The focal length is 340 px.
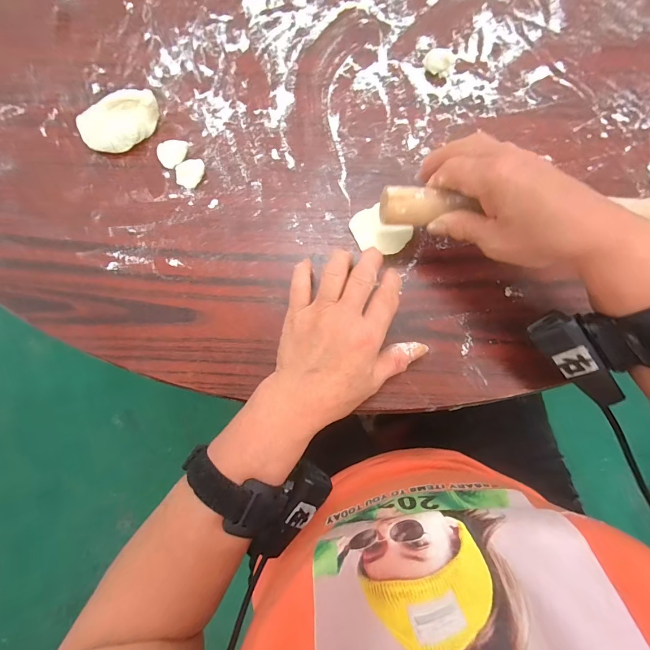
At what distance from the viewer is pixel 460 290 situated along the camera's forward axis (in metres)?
0.294

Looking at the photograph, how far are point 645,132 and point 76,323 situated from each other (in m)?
0.540

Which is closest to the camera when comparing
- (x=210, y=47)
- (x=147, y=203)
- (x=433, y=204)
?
(x=433, y=204)

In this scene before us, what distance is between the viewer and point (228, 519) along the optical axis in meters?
0.220

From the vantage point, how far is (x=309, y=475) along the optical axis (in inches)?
10.52

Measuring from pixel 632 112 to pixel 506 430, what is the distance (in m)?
0.345

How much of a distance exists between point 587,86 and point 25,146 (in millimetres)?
540

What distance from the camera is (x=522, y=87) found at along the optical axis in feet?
1.073

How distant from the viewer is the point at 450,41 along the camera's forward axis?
339 mm

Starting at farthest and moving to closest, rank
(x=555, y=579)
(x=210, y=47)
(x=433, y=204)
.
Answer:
(x=210, y=47), (x=433, y=204), (x=555, y=579)

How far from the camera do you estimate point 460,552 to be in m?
0.189

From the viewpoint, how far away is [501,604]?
0.164 meters

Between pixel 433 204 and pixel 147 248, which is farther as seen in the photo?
pixel 147 248

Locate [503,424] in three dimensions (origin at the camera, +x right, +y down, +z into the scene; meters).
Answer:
(0.216, 0.120, 0.415)

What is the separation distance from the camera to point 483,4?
13.61 inches

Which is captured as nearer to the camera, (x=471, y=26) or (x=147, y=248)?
(x=147, y=248)

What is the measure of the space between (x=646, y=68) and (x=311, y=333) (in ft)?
1.355

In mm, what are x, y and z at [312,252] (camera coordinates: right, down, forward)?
(-11, -63, 302)

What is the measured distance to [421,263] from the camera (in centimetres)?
29.8

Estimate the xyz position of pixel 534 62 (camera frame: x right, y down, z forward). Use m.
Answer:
(0.203, -0.254, 0.332)

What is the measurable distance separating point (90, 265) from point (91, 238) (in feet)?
0.085

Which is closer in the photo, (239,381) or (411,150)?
(239,381)

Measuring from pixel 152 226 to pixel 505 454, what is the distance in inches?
17.96
